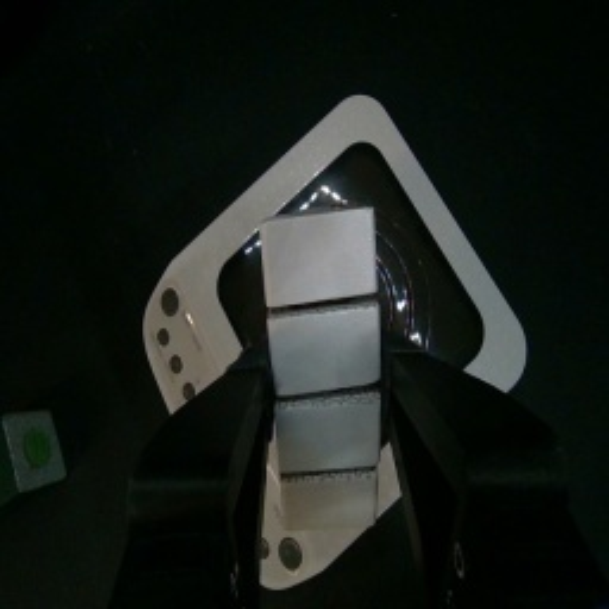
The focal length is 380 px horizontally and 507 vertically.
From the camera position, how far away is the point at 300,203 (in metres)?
0.21

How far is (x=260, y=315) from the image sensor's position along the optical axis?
0.21m

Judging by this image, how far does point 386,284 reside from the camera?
205 mm
